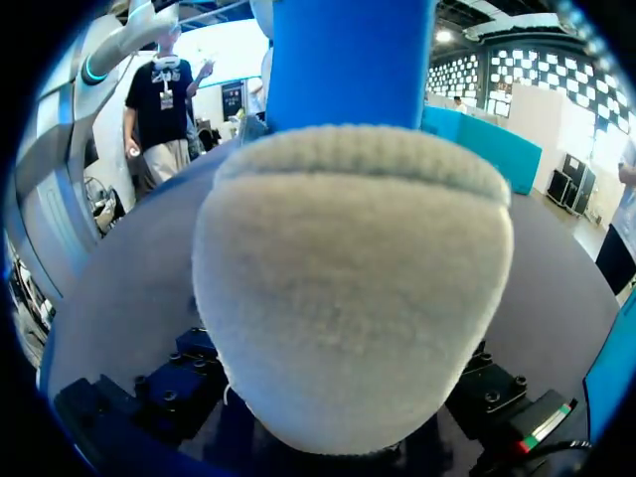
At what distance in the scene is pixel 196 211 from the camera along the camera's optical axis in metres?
0.250

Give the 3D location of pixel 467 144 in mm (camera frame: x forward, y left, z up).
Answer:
(303, -258, 190)

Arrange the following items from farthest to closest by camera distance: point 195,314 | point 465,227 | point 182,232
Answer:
1. point 182,232
2. point 195,314
3. point 465,227

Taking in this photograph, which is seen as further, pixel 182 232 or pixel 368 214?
pixel 182 232

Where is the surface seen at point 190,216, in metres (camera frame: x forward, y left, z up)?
(0.240, 0.195, 0.039)

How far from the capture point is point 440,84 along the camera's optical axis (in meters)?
4.307

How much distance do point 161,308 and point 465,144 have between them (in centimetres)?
49.8

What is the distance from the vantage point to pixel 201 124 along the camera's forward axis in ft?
8.045

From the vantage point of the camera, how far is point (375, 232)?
0.113 ft

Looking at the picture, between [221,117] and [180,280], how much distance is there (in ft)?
16.353

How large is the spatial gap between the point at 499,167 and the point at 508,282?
12.96 inches

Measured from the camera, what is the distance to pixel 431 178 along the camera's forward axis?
0.115 feet

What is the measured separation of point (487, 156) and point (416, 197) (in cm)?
44.6

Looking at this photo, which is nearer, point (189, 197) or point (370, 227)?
point (370, 227)

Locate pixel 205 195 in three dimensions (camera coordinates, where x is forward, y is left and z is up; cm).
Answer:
(28.8, 20.5, 8.0)

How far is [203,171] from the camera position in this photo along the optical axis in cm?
39.5

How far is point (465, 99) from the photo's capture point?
4051 mm

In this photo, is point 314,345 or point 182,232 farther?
point 182,232

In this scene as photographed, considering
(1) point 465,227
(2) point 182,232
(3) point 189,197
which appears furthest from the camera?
(3) point 189,197

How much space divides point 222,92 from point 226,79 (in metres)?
3.316

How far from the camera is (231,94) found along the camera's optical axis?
3318 millimetres

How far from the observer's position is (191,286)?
149mm

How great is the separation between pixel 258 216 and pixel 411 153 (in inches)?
1.21
